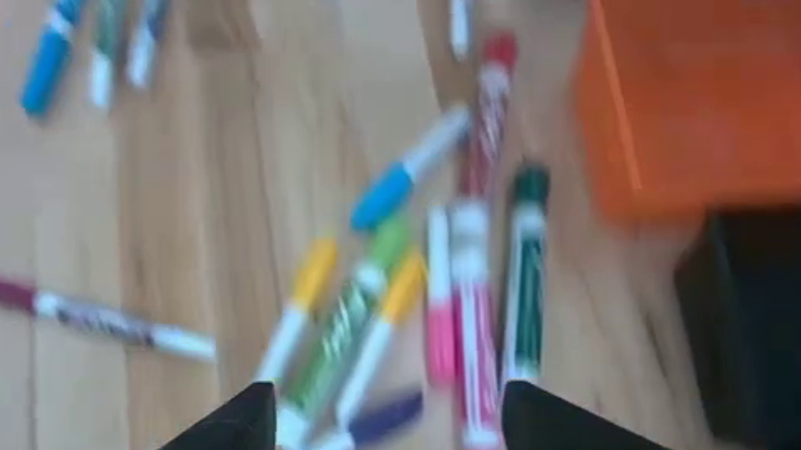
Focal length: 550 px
If this photo were flipped left to right, would the blue marker near (41,69) appear to the right or left of the thick light-green marker near (307,396)?
right

In which direction, right or left, would the blue marker near (41,69) travel across the frame if it were brought toward the middle?
right

